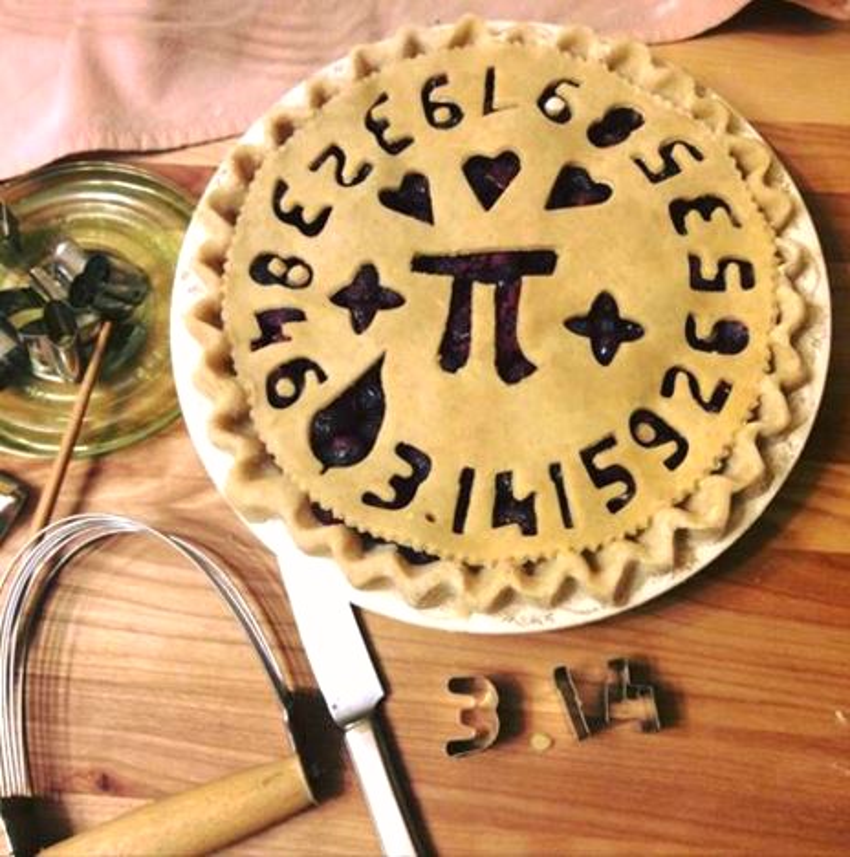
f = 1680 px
Please verify whether the lens is less than 100 cm from the white pie plate. Return JSON.
Answer: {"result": true}
How far are the teardrop-shaped cutout at column 350, row 422 and the metal cookie cutter at column 475, row 715 from each other? Report lengths in cm. Return JSON.
Answer: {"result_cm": 13.0}
I want to know how far the wooden skewer stick at column 70, row 433 is from the spot at pixel column 435, row 149. Report lengths in cm. Return JSON.
Answer: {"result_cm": 19.5}
